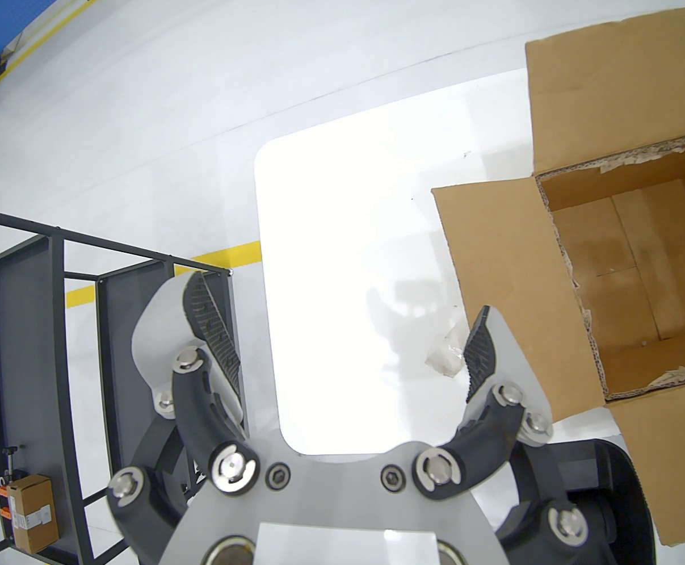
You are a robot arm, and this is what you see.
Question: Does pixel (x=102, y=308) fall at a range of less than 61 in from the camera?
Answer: Yep.

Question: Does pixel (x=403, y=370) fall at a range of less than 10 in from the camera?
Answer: Nope.

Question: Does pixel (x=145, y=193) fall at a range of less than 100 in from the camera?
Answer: Yep.

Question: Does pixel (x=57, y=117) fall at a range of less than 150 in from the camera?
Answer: Yep.

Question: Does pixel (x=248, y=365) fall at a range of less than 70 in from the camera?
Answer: Yep.

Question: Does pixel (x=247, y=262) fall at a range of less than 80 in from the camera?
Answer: Yep.

